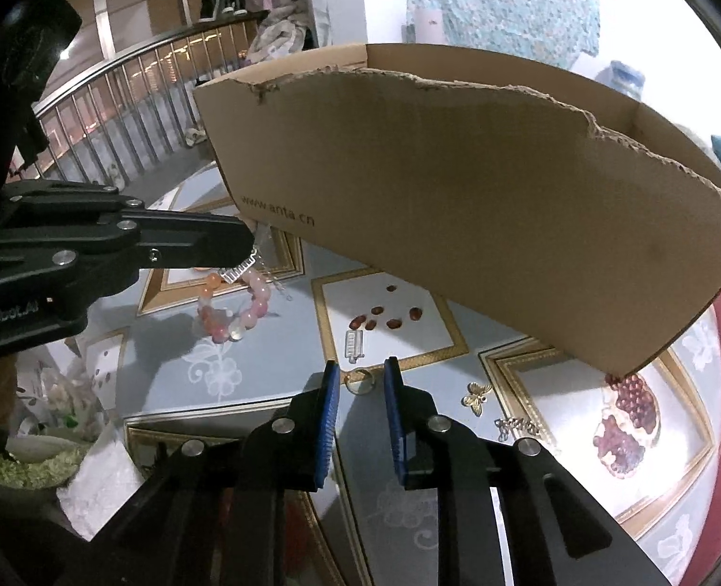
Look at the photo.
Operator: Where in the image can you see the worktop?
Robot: (269, 394)
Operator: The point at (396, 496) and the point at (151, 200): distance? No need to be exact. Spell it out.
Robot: one hundred seventy centimetres
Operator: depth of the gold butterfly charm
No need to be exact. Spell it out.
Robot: ten centimetres
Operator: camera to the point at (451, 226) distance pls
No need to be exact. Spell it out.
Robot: eleven centimetres
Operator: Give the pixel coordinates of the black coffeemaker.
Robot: no black coffeemaker in this image
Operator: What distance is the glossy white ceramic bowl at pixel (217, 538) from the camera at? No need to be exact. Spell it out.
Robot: not found
